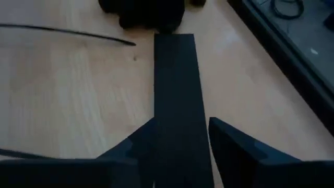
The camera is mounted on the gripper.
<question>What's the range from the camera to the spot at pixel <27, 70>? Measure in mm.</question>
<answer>197 millimeters</answer>
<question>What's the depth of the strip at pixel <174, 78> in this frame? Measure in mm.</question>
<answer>192 millimeters</answer>
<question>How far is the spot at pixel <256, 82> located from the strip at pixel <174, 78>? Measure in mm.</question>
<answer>98 millimeters</answer>
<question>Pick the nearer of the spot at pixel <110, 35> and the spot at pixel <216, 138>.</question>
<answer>the spot at pixel <216, 138></answer>
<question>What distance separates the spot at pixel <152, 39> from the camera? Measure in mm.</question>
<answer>226 millimeters</answer>
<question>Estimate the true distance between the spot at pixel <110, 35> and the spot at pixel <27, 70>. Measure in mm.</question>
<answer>106 millimeters</answer>
